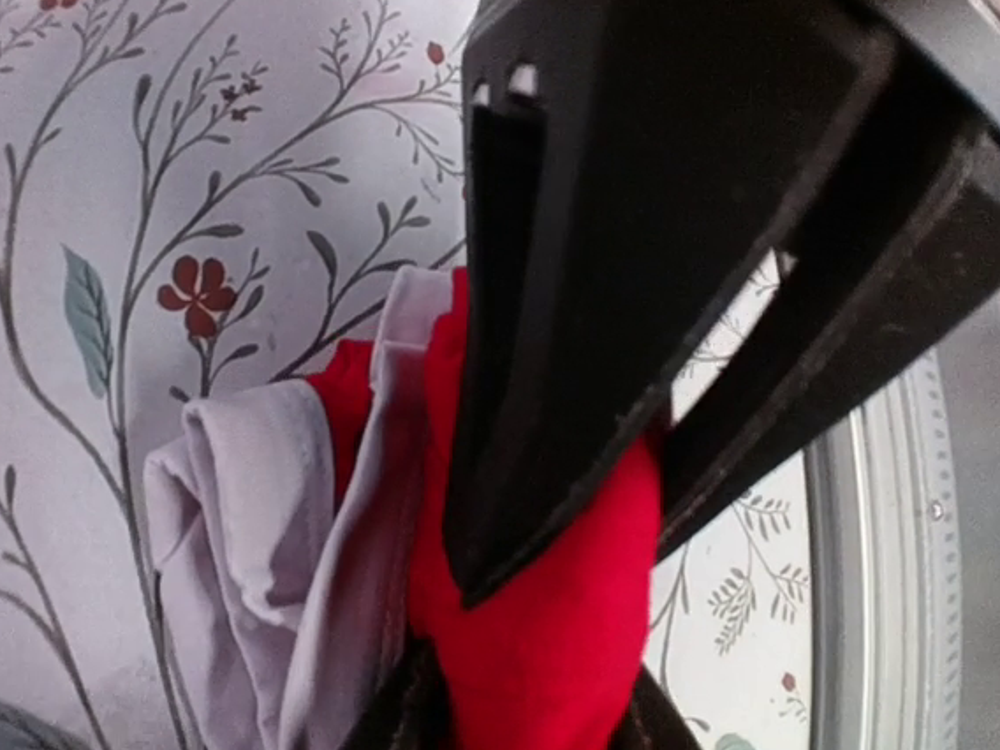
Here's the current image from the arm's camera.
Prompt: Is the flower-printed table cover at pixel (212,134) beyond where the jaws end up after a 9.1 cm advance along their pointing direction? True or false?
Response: False.

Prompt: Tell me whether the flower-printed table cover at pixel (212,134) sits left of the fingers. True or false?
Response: True.

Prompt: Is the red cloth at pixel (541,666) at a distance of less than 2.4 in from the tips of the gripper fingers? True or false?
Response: True.

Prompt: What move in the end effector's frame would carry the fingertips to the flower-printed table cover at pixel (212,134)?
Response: Left: 6.5 cm, up: 8.4 cm and forward: 5.6 cm.

